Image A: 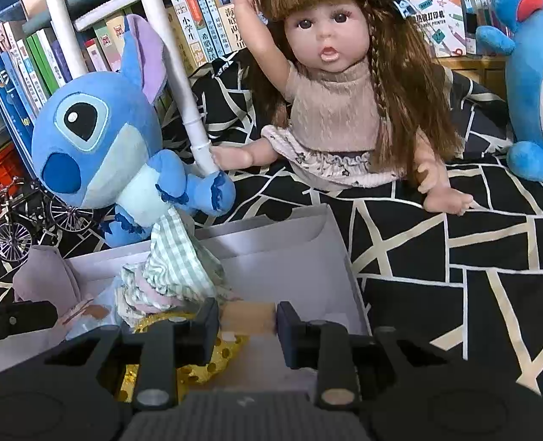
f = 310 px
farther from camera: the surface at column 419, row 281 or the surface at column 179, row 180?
The surface at column 179, row 180.
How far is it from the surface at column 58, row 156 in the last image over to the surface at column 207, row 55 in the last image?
0.200 metres.
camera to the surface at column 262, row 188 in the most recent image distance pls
0.318 metres.
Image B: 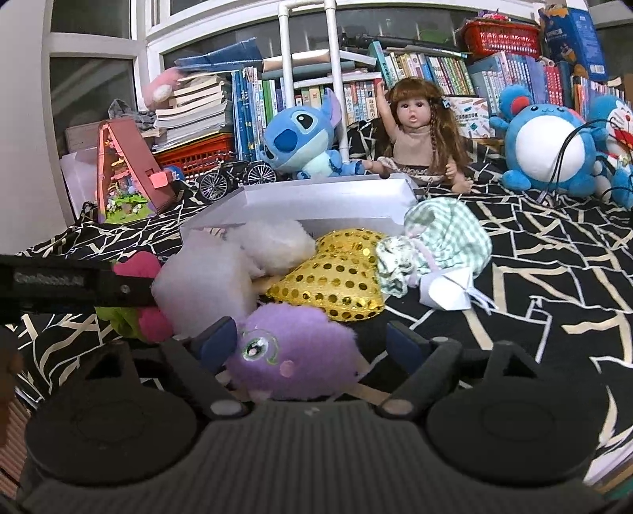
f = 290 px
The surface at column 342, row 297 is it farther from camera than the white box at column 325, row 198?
No.
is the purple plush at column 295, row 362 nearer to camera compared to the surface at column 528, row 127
Yes.
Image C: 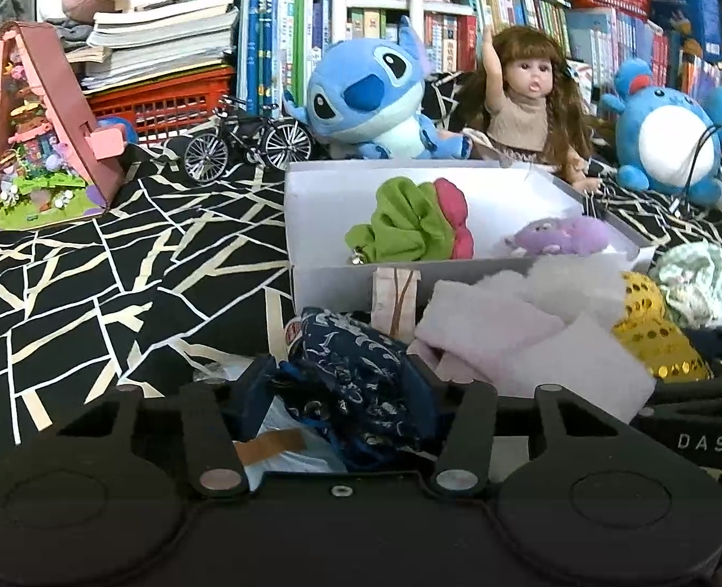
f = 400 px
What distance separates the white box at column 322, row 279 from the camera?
0.232 metres.
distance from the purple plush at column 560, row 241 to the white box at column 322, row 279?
0.169 metres.
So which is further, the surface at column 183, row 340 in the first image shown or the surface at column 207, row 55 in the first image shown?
The surface at column 207, row 55 in the first image shown.
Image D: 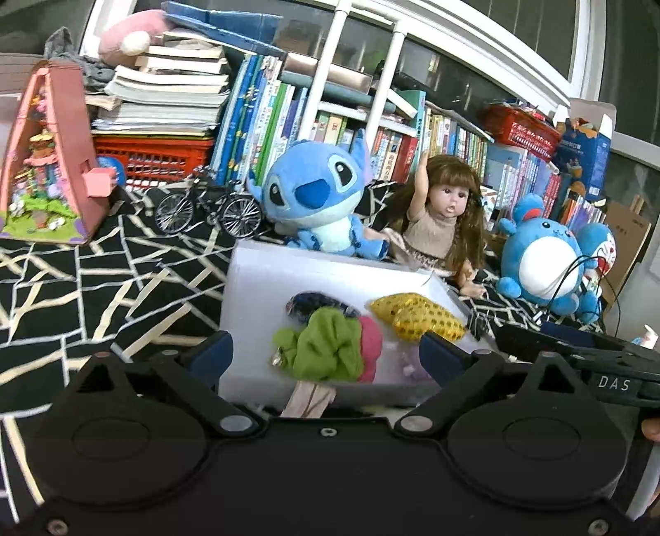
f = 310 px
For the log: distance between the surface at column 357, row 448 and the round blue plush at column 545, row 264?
0.619 metres.
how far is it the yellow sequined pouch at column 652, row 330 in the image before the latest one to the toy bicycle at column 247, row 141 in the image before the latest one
0.477 metres.
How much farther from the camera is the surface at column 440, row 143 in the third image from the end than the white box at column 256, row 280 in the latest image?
0.127 metres.
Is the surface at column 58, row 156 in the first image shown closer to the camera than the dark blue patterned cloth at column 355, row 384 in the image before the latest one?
No.
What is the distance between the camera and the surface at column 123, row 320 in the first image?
0.201 metres.
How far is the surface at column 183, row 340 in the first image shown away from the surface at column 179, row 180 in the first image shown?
0.198 metres.
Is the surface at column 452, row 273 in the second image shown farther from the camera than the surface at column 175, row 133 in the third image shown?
No.
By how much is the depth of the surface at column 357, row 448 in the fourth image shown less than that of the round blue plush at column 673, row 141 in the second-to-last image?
0.392 metres.
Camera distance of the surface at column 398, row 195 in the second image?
0.461 metres.
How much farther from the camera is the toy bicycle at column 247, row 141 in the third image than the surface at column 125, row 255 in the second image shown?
0.098 metres.
